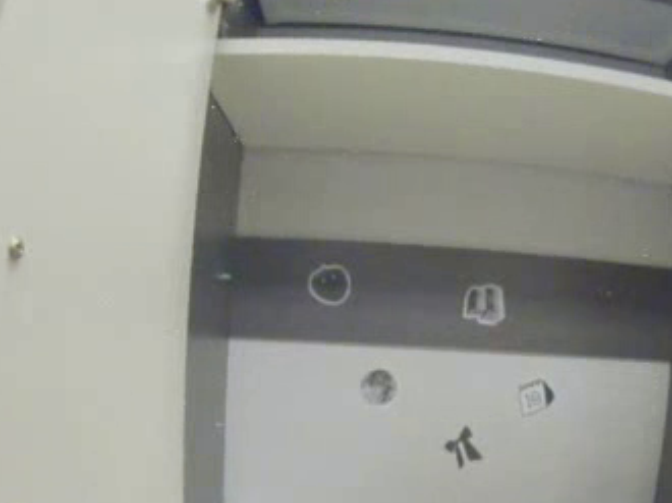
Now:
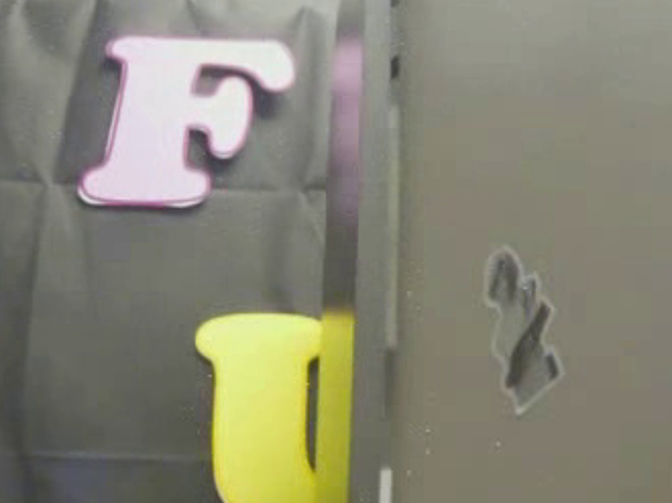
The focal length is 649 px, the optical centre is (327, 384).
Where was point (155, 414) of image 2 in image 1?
hidden
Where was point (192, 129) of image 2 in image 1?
hidden
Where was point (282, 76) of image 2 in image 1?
hidden
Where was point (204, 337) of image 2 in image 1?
hidden
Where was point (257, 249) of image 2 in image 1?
hidden
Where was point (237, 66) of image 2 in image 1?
hidden
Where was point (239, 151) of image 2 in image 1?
hidden
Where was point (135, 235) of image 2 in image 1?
hidden
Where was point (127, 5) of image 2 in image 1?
out of view
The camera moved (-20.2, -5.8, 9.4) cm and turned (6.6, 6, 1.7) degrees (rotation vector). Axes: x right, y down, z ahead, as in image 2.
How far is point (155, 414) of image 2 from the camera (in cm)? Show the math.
Match in image 1: hidden, so can't triangulate
Depth ≈ 77.1 cm
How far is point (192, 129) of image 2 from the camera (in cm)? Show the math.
Match in image 1: hidden, so can't triangulate
Depth ≈ 83.3 cm
